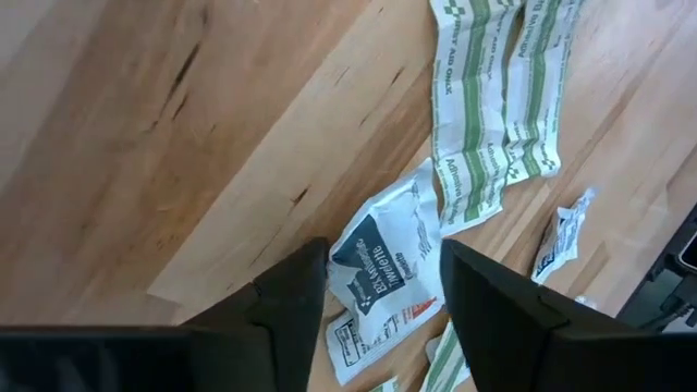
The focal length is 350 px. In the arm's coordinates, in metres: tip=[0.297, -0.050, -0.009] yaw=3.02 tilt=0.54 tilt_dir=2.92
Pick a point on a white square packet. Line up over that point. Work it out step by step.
White square packet: at (375, 277)
Going straight down, the gripper lands at: (380, 257)
Gap right in the picture ≈ -0.001 m
Gap up in the picture ≈ -0.007 m
Picture right, in the arm's axes = (cos(yaw), sin(yaw)) = (cos(3.02), sin(3.02)) = (-0.993, 0.121)
Picture up, in the arm's axes = (-sin(yaw), cos(yaw)) = (-0.121, -0.993)
Move = gap right × picture right + gap up × picture up = -0.001 × (-0.993, 0.121) + (-0.007) × (-0.121, -0.993) = (0.002, 0.007) m
Goal = tip + move = (0.297, -0.050) + (0.002, 0.007) = (0.299, -0.043) m
Distance to move = √(0.002² + 0.007²) = 0.007 m
Already lined up (within 0.02 m)? 0.007 < 0.02, so yes
